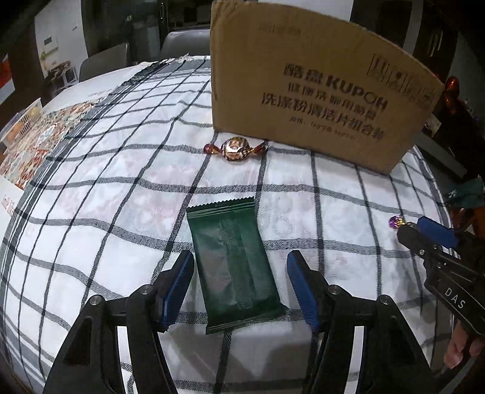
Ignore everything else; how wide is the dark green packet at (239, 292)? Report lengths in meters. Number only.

0.047

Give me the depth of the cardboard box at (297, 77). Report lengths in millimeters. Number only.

127

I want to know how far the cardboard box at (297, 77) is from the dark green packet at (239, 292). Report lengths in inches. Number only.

6.8

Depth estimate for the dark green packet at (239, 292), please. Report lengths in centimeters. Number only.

10.7

